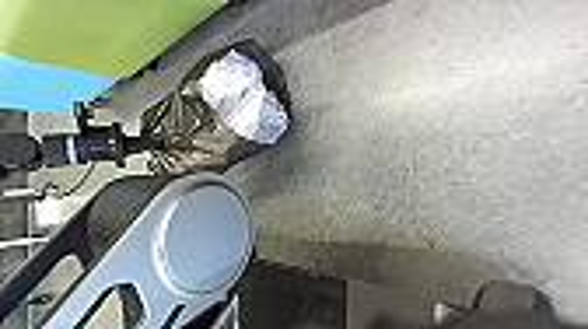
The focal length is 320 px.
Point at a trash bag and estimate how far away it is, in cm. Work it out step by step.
Pixel: (218, 120)
Opposite edges: (166, 140), (280, 78)
Size in pixels = sqrt((280 - 166)**2 + (140 - 78)**2) = 130 px
Real size ~ 26.9 cm
Depth = focal length * real size / size in pixels = 320 * 26.9 / 130 = 66.2 cm
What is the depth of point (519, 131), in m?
0.450
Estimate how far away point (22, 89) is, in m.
1.098
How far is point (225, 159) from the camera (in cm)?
65.2
